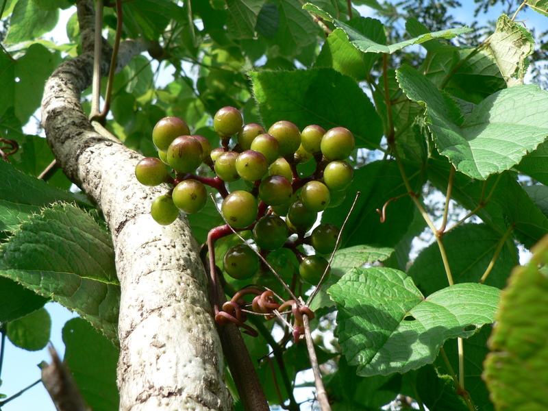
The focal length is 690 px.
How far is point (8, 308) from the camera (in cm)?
33.2
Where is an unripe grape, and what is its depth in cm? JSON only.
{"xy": [240, 209], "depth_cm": 27.6}
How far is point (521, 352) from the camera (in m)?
0.16
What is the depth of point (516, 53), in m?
0.38
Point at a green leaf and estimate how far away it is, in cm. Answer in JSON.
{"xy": [403, 319], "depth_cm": 30.6}
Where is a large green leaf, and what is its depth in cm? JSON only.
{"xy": [381, 47], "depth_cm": 33.8}
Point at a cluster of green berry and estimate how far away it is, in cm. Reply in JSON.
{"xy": [267, 179], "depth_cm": 28.0}
